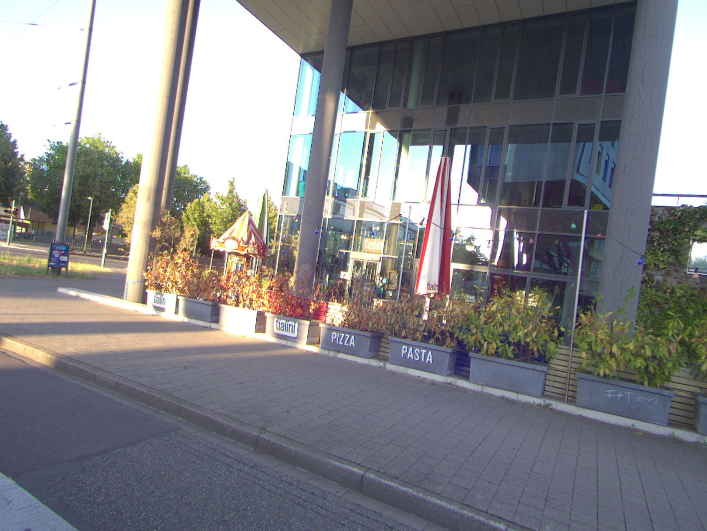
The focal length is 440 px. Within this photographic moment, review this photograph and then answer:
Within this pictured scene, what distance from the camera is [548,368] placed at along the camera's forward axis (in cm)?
580

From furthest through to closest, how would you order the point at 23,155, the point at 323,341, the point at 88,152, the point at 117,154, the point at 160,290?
the point at 117,154, the point at 88,152, the point at 23,155, the point at 160,290, the point at 323,341

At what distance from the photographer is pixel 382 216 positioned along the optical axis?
16.9 m

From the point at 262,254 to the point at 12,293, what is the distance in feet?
20.0

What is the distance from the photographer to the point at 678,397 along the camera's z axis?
5.26 m

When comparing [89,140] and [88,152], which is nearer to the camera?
[88,152]

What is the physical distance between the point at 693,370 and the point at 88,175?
216 ft

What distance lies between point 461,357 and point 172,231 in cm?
870

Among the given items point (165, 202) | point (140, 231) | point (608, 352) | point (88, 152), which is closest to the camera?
point (608, 352)

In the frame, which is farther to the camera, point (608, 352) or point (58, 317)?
point (58, 317)

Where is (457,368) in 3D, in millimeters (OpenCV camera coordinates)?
(1628, 1558, 6825)

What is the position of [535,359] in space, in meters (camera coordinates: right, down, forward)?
(2.63, 1.31, 6.31)

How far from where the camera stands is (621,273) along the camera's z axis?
735 cm

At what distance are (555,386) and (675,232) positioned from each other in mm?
14214

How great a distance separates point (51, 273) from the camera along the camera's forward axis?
54.7 feet

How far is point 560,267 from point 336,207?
28.5 feet

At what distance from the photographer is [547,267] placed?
45.7 feet

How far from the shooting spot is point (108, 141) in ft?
226

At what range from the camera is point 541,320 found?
5912 mm

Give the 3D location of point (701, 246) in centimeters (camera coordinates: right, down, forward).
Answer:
(1297, -68, 1647)

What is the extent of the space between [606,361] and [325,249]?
13.4 meters

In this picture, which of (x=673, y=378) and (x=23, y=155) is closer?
(x=673, y=378)

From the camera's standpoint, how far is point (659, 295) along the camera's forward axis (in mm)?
16560
